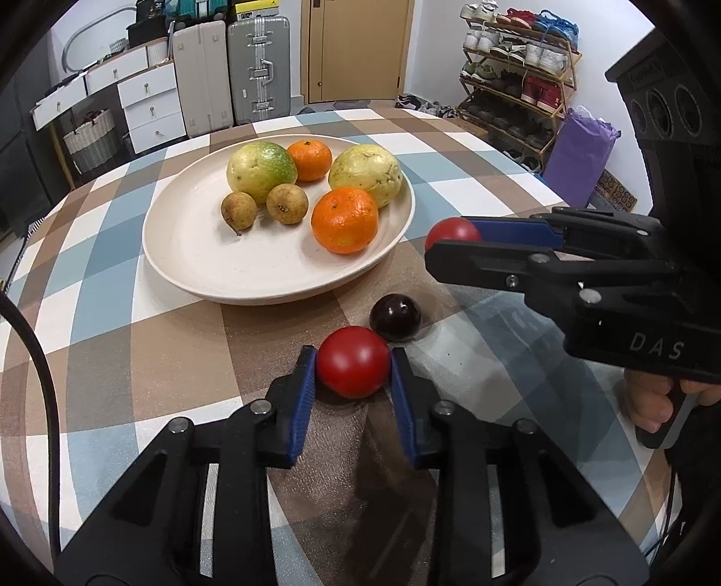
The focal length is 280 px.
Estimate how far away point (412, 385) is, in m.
0.091
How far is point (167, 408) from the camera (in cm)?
10.5
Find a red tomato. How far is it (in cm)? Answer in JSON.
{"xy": [354, 357], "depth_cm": 10.4}
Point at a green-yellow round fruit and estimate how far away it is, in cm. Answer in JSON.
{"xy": [261, 165], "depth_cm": 16.8}
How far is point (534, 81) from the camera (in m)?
0.872
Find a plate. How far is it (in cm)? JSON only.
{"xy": [274, 263], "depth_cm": 16.6}
